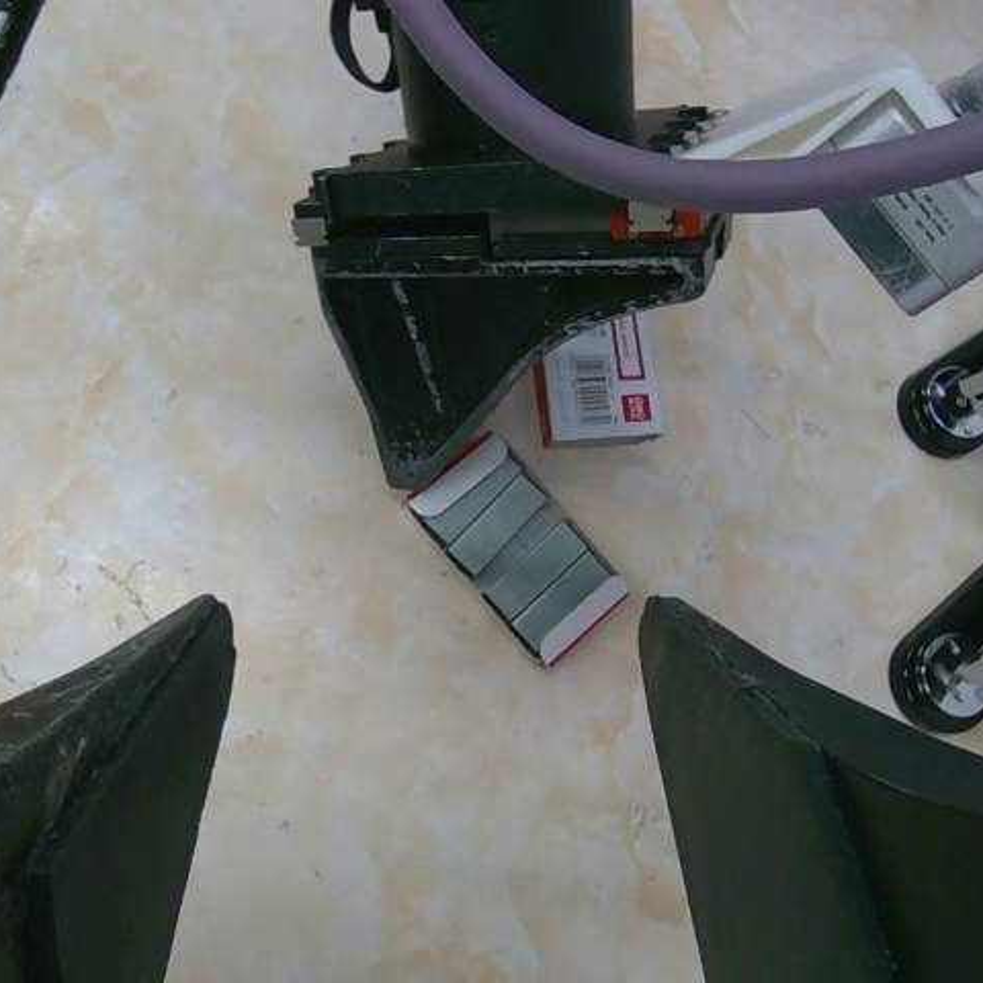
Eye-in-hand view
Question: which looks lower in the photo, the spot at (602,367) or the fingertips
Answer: the fingertips

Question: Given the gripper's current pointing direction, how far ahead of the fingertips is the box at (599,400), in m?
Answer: 0.140 m

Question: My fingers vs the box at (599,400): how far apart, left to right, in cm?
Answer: right 5.0 cm

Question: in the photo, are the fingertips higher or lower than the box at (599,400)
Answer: lower

